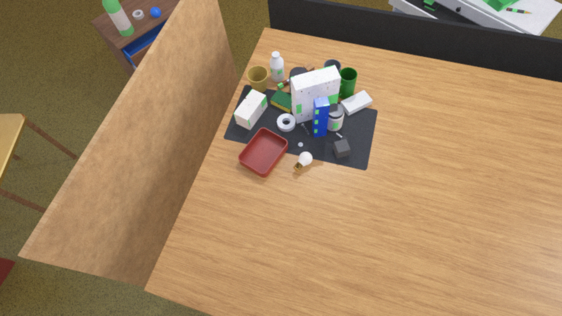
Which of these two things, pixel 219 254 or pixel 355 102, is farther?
pixel 355 102

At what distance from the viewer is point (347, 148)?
1186mm

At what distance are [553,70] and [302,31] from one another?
107.3cm

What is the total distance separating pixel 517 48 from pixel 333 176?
0.927 metres

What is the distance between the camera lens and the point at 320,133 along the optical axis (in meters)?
1.248

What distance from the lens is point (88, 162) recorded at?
99.2cm

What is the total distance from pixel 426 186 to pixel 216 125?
1131 millimetres

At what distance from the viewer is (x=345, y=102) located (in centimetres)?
129.8

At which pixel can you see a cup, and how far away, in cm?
(258, 76), 137.2 cm

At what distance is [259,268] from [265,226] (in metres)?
0.136

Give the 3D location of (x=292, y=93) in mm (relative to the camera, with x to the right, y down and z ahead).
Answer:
(41, -230, 1188)

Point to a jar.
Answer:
[335,117]

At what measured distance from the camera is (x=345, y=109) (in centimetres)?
129.8

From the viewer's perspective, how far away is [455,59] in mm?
1483

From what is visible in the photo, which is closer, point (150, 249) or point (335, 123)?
point (335, 123)

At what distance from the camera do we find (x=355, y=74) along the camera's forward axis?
1271 millimetres

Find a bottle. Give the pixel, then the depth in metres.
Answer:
(276, 67), 1.317 metres

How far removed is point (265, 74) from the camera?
134.6 cm

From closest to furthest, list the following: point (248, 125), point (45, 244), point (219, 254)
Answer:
point (45, 244), point (219, 254), point (248, 125)

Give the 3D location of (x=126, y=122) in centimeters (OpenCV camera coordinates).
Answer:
(-51.2, -11.7, 111.3)
